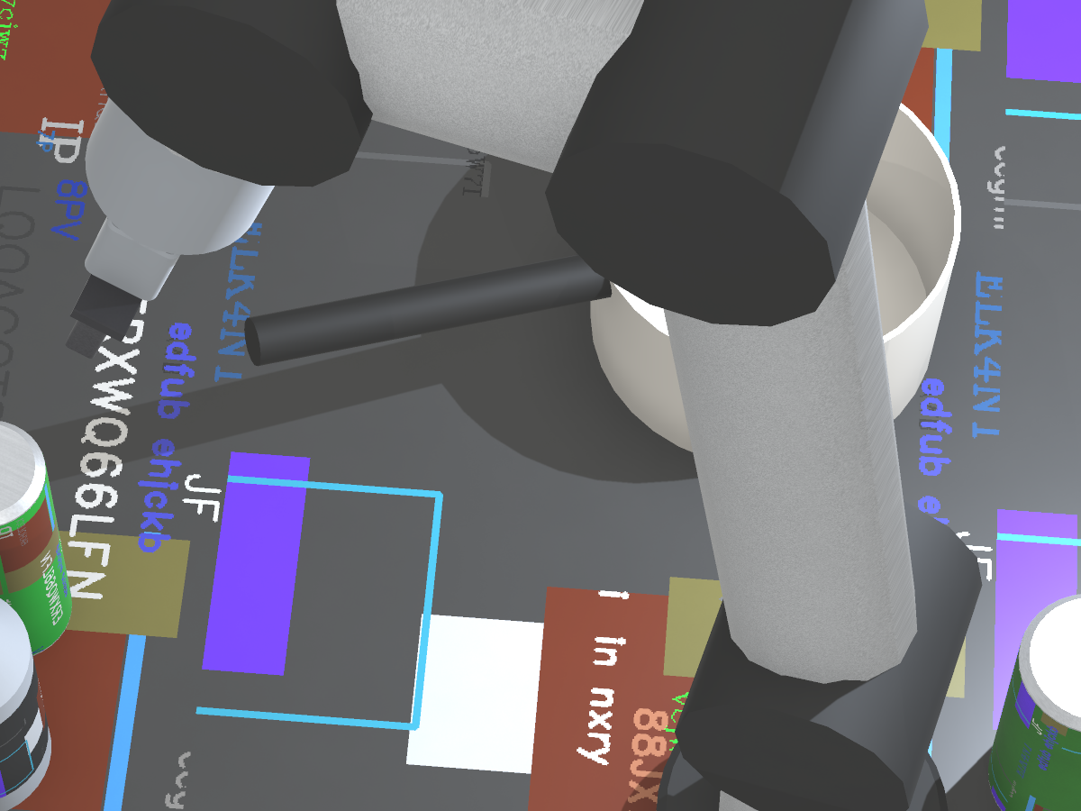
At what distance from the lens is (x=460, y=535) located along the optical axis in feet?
5.90

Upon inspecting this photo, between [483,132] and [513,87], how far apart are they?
24mm

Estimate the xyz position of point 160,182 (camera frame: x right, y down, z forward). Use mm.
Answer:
(-136, -80, 1387)

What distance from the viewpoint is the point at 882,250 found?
1.87 metres

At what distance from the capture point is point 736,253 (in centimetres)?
123.6

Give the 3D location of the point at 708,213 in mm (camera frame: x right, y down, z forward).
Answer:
(53, -61, 1222)

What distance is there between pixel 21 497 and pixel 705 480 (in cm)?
36.3

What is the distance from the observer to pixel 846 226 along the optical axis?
123.1 cm

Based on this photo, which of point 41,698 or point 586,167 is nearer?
point 586,167

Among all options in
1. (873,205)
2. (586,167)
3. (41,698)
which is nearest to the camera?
(586,167)

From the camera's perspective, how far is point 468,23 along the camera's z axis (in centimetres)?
126.0

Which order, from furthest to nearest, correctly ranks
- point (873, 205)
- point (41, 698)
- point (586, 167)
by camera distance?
point (873, 205) > point (41, 698) > point (586, 167)

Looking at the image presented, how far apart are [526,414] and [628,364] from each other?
0.202 feet

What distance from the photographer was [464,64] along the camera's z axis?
1.26 m

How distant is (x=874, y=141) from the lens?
1.24m

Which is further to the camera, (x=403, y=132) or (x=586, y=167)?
(x=403, y=132)

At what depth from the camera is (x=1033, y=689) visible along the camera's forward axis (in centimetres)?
162.9

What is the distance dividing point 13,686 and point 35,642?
104 mm

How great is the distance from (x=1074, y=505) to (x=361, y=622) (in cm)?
33.6

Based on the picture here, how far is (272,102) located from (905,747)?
39.8 centimetres

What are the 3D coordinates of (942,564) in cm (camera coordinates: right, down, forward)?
(16.0, 6.3, 154.6)

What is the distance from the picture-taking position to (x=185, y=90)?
130.7cm
